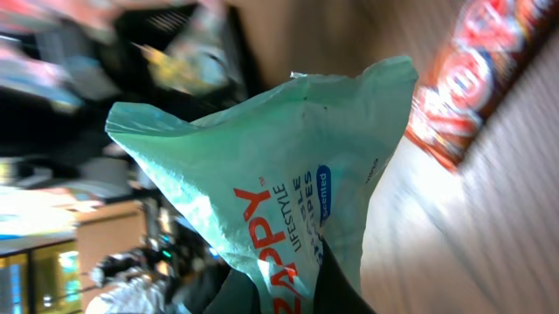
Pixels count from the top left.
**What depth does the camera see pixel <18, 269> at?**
372.4 cm.

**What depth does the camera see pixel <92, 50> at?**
21.2 cm.

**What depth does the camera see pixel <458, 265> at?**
19.6 cm.

